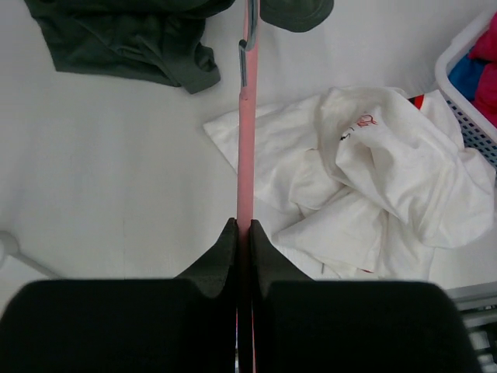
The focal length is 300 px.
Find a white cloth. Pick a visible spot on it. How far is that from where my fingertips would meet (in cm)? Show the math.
Where the fingertips would meet: at (245, 228), depth: about 14.9 cm
White cloth: at (378, 176), depth: about 35.7 cm
Ahead = object depth - fingertip depth = 35.7 - 14.9 = 20.8 cm
Right of the fingertips: about 15.4 cm
Down from the fingertips: about -3.4 cm
Straight-line distance = sqrt(ahead^2 + right^2 + down^2) = sqrt(20.8^2 + 15.4^2 + (-3.4)^2) = 26.1 cm
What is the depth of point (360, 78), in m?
0.489
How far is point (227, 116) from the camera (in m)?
0.440
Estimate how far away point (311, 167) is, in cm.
41.7
